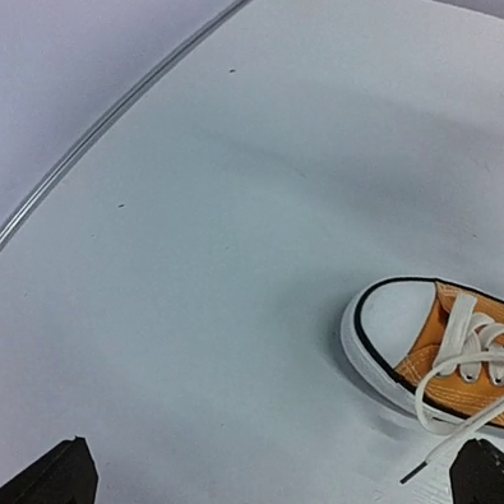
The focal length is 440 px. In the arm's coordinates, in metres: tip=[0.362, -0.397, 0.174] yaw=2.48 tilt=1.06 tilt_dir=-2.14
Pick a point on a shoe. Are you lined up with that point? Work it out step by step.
Shoe: pixel (463, 360)
Spot straight below the gripper: (328, 492)
Error right in the image ≈ 0.080 m
Error up in the image ≈ 0.061 m
Image right, in the arm's axes = (cos(yaw), sin(yaw)) = (cos(2.48), sin(2.48)) = (-0.789, 0.614)
Image up, in the arm's axes = (-sin(yaw), cos(yaw)) = (-0.614, -0.789)
Move = error right * image right + error up * image up = 0.080 * (-0.789, 0.614) + 0.061 * (-0.614, -0.789) = (-0.101, 0.001) m
Target = tip + move = (0.362, -0.397) + (-0.101, 0.001) = (0.261, -0.396) m
Distance to move = sqrt((-0.101)^2 + 0.001^2) = 0.101 m
Lined up (within 0.02 m)? 0.101 >= 0.02, so no
